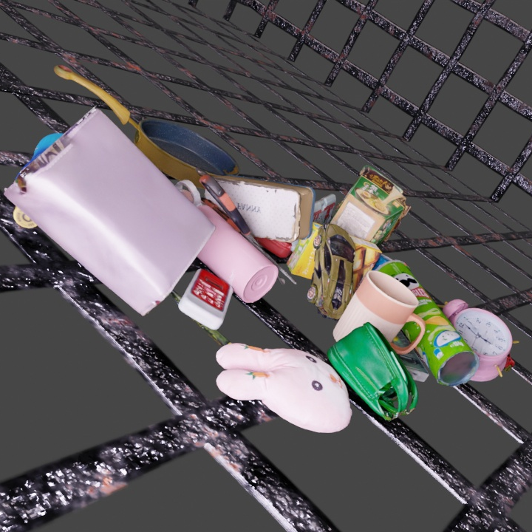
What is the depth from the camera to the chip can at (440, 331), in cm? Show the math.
Opposite edges: (376, 262), (467, 382)
True size parallel to the image plane: about 23.5 cm
Apparent size = sqrt((467 - 376)^2 + (382 - 262)^2) = 151 px
Focal length: about 680 px
Depth = focal length * true size / apparent size = 680 * 23.5 / 151 = 105.8 cm
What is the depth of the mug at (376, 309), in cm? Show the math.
Opposite edges: (378, 270), (337, 341)
True size parallel to the image plane: about 11.7 cm
Apparent size = sqrt((378 - 337)^2 + (341 - 270)^2) = 82 px
Depth = focal length * true size / apparent size = 680 * 11.7 / 82 = 97.0 cm
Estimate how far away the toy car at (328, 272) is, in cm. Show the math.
Opposite edges: (342, 229), (326, 316)
True size parallel to the image plane: about 13.7 cm
Apparent size = sqrt((342 - 326)^2 + (316 - 229)^2) = 88 px
Depth = focal length * true size / apparent size = 680 * 13.7 / 88 = 105.9 cm
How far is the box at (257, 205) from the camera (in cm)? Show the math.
Opposite edges: (213, 177), (313, 192)
True size parallel to the image plane: about 15.8 cm
Apparent size = sqrt((313 - 213)^2 + (192 - 177)^2) = 101 px
Depth = focal length * true size / apparent size = 680 * 15.8 / 101 = 106.4 cm
